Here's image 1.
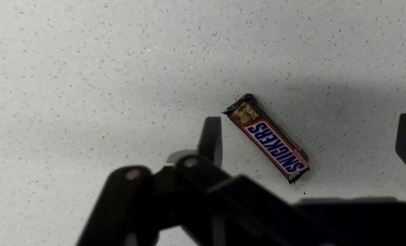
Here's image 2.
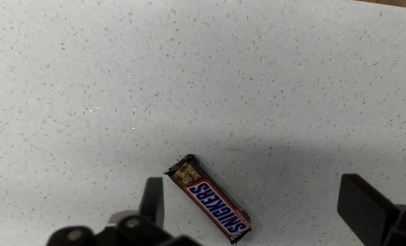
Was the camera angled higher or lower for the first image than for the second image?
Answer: Lower
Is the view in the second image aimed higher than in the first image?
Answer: Yes
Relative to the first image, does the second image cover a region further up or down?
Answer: Up
